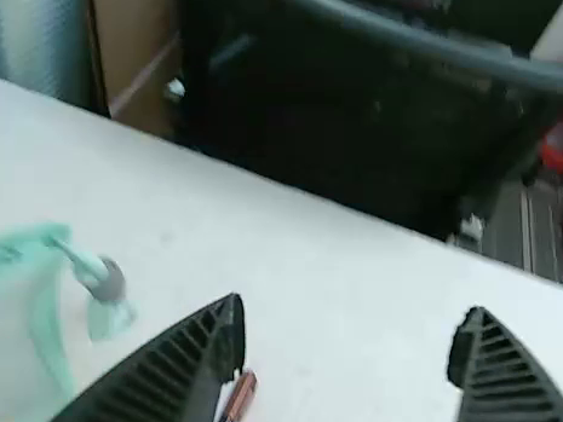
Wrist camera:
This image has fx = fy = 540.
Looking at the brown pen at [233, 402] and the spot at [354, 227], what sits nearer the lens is the brown pen at [233, 402].
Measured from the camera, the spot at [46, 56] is 117.6 centimeters away.
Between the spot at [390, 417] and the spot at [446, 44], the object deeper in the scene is the spot at [446, 44].
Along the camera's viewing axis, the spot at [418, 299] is 50.6 centimeters out.
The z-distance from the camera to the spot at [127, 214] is 50.0 centimeters.
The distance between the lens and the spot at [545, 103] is 52.6 centimeters.
